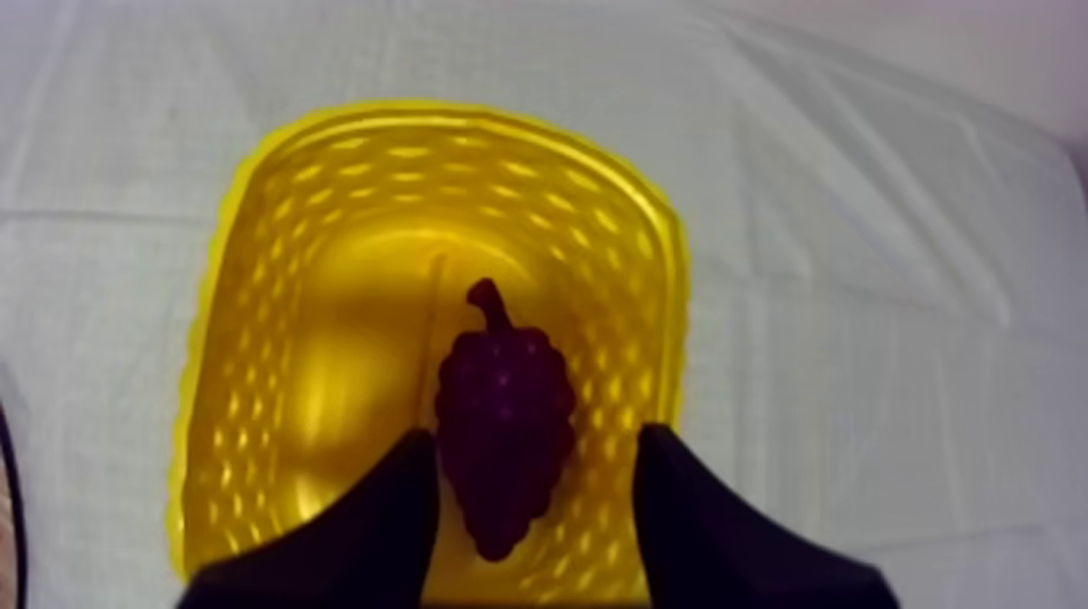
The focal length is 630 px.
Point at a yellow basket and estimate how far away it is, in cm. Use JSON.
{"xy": [402, 200], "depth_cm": 29.6}
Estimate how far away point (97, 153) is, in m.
0.285
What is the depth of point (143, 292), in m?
0.280
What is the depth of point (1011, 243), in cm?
43.7
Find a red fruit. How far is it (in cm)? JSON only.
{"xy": [504, 405], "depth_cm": 26.8}
